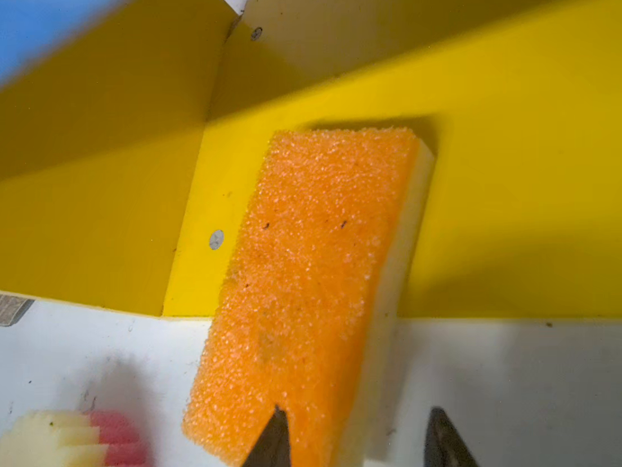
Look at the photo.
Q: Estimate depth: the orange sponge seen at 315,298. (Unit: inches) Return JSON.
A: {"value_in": 5.2}
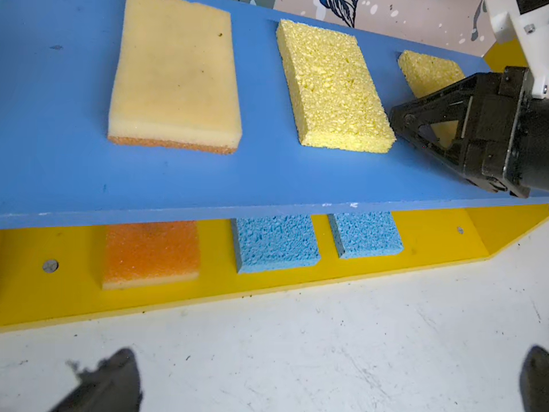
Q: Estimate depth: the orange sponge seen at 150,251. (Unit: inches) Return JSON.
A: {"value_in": 12.8}
